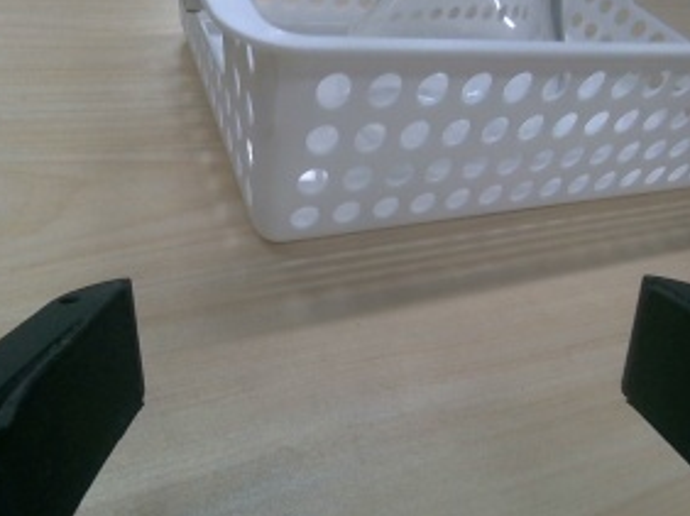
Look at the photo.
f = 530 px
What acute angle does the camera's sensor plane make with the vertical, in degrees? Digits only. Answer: 46
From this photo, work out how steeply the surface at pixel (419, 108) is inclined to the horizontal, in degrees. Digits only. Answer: 83
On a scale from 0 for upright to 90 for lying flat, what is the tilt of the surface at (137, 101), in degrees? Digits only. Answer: 90
